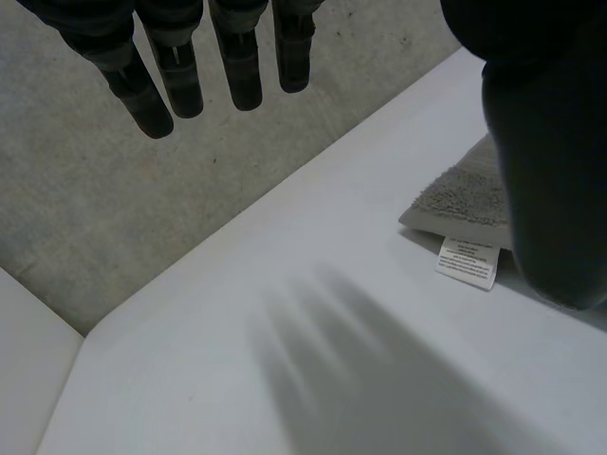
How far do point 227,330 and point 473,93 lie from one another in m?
0.457

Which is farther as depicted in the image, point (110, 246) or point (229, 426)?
point (110, 246)

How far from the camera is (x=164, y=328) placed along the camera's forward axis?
446 millimetres

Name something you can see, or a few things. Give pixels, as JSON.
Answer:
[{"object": "towel", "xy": [456, 191]}]

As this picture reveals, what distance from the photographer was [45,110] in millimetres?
539

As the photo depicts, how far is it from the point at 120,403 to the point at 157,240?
32.2 centimetres

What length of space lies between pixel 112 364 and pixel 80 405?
2.05 inches

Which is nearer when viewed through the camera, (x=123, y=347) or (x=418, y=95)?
(x=123, y=347)

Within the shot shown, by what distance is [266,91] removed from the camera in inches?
25.04

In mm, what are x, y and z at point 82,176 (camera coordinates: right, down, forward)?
(-345, -84, 576)

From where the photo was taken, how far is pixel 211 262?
54.7 centimetres

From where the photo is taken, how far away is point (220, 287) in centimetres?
44.9

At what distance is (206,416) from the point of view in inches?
10.66

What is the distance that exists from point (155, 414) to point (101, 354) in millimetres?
240

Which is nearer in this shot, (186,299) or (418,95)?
(186,299)

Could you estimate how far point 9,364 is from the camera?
0.441 meters

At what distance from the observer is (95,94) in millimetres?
555

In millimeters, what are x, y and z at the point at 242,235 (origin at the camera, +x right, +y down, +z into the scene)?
(-94, 7, 563)
